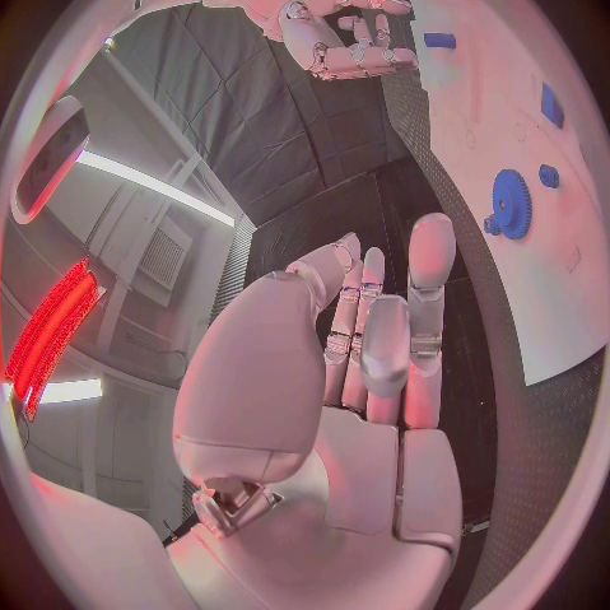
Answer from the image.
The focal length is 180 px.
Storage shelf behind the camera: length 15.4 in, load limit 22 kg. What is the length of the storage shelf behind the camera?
15.4 in

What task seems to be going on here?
A robot with two hands seems to be getting ready to handle blue gear-like parts on a white table.

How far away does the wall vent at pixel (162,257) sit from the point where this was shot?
135.6 centimetres

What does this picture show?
A fisheye view shows a pale robotic hand in the foreground, another robotic hand at the top, a white surface with blue parts on the right, and a glowing red light on the left.

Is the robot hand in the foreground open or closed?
Mostly open

